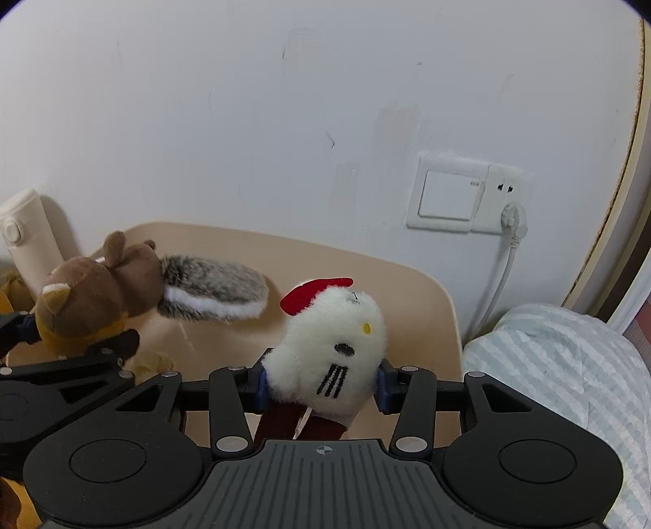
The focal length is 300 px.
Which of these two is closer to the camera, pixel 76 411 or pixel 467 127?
pixel 76 411

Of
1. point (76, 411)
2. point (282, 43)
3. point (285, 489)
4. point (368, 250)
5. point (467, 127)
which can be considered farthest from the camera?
point (368, 250)

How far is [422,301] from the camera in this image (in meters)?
0.214

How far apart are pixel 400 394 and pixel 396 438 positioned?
0.039m

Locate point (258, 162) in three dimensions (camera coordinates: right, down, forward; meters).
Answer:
(-0.061, -0.118, 0.270)

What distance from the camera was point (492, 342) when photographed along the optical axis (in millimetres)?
309

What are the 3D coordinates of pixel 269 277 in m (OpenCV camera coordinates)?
(-0.046, -0.007, 0.262)

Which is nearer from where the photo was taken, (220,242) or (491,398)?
(491,398)

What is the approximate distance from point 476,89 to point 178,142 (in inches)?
11.77

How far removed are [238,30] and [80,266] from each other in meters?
0.224

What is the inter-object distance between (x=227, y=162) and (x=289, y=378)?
0.233m

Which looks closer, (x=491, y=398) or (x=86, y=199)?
(x=491, y=398)

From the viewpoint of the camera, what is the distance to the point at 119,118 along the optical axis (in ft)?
0.701

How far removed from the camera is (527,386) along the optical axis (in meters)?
0.252

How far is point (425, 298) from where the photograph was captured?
21.0 centimetres

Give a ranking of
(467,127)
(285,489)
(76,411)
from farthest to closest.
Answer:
1. (467,127)
2. (76,411)
3. (285,489)

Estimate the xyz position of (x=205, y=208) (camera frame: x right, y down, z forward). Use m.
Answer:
(-0.121, -0.080, 0.293)

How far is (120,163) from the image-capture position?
0.244m

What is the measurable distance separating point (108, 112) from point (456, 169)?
36.4cm

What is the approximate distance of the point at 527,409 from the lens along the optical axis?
6.4 cm

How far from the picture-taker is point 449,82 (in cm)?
22.8

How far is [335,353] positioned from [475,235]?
1.019 feet

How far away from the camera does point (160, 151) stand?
9.68 inches
